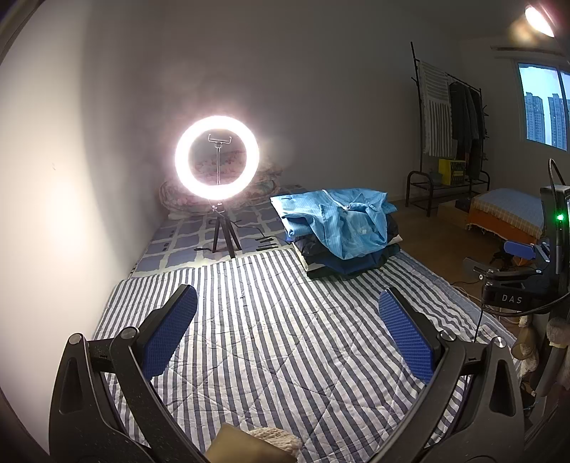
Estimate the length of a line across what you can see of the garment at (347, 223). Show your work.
Physical size ≈ 26.3 cm
Opposite edges: (285, 226), (386, 222)
Apparent size = √((386 − 285)² + (226 − 222)²) = 101 px
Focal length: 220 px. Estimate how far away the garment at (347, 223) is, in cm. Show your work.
Distance from the camera = focal length × physical size ÷ apparent size = 220 × 26.3 ÷ 101 = 57.3 cm
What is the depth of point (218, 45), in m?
1.064
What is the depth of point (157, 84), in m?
1.044
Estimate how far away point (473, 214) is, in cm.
132.4
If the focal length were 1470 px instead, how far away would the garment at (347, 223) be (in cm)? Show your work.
Distance from the camera = focal length × physical size ÷ apparent size = 1470 × 26.3 ÷ 101 = 382.8 cm
